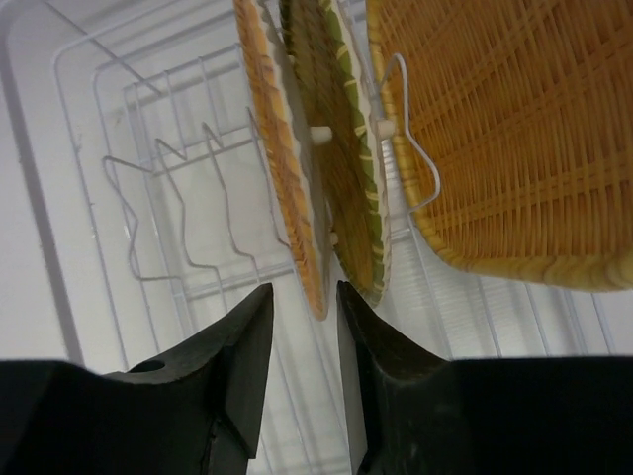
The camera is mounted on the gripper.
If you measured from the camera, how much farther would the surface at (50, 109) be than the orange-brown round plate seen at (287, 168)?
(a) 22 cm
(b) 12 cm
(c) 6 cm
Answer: a
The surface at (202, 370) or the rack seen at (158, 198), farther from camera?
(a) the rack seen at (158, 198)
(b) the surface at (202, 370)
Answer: a
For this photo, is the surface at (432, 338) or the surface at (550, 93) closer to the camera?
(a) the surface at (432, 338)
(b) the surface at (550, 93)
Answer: b
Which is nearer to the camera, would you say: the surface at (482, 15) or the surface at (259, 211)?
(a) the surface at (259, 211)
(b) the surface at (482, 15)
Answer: b
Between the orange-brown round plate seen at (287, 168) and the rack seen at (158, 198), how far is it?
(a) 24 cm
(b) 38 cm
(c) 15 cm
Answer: a
